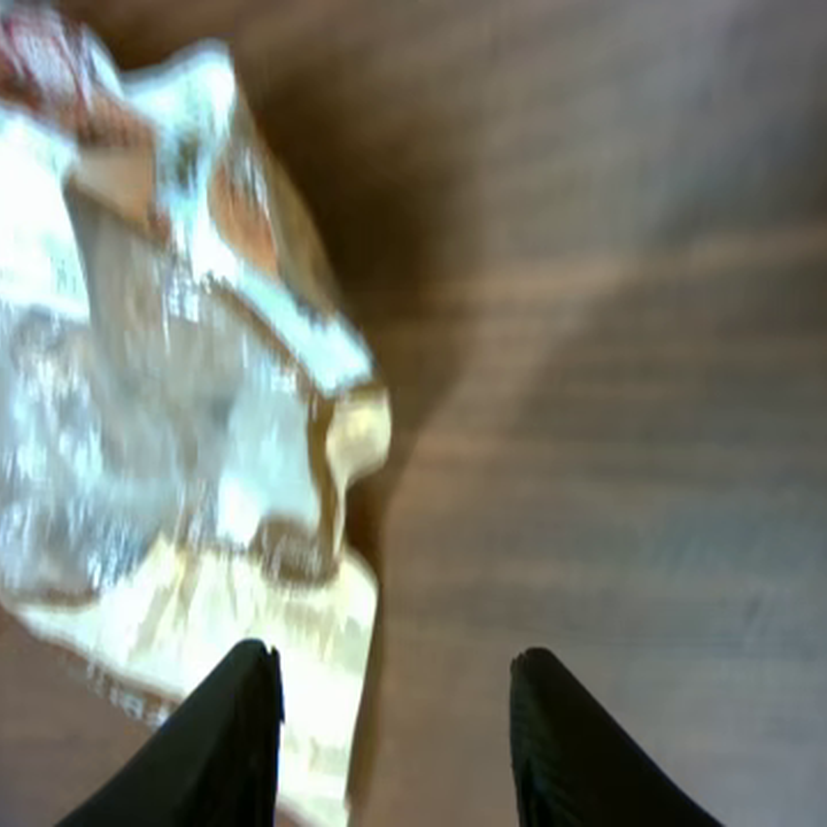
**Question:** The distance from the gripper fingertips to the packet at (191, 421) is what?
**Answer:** 9 cm

